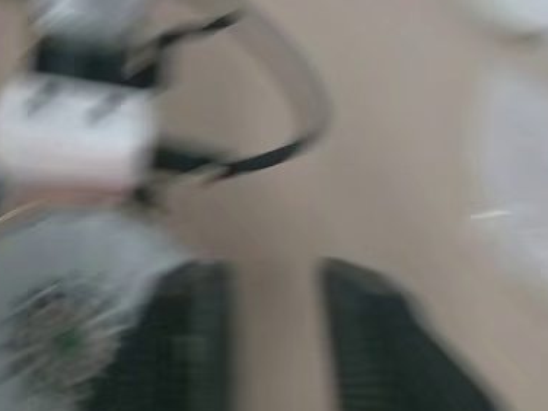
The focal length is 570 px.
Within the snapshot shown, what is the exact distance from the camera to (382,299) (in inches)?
3.21

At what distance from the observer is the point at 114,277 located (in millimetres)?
133

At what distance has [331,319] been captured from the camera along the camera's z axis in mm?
82

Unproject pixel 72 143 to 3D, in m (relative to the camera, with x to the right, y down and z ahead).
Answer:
(-0.064, -0.020, 0.174)

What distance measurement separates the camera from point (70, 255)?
131 millimetres

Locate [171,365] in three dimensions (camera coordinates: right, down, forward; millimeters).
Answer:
(-12, 19, 65)

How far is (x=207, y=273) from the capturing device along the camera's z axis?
3.29 inches

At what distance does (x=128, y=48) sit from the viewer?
0.239 meters

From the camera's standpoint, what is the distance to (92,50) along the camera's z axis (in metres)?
0.229

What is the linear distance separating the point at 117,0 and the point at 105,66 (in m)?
0.028

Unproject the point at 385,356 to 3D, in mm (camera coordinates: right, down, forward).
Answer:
(14, 19, 72)

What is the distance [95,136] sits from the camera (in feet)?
0.590

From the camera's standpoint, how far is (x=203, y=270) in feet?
0.279
